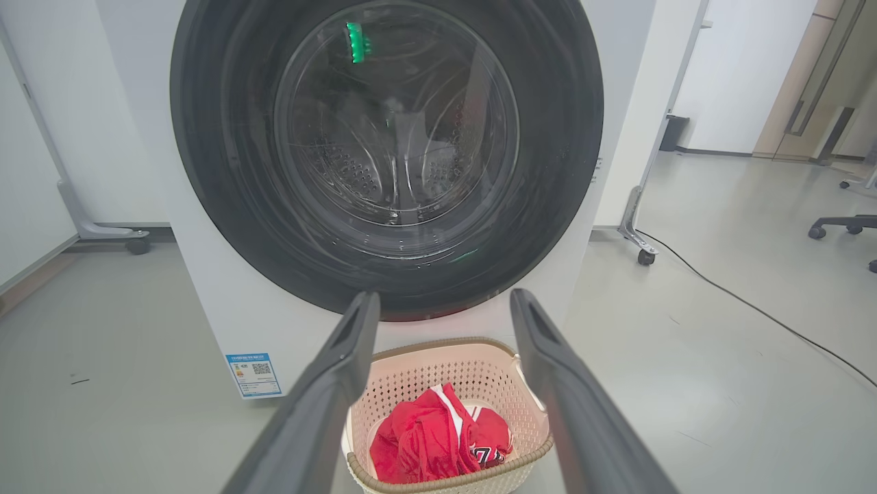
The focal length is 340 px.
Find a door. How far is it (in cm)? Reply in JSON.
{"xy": [387, 137], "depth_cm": 42.0}
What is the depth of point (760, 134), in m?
2.767
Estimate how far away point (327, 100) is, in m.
0.379
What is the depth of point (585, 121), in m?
0.367
